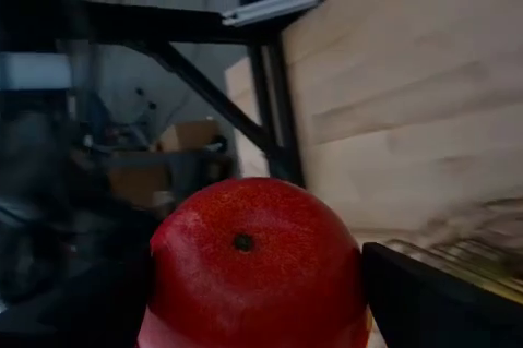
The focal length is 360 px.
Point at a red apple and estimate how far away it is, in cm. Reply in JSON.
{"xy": [256, 327], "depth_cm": 8.8}
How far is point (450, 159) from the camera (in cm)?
38.7
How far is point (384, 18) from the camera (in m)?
0.426
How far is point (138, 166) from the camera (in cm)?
235.7
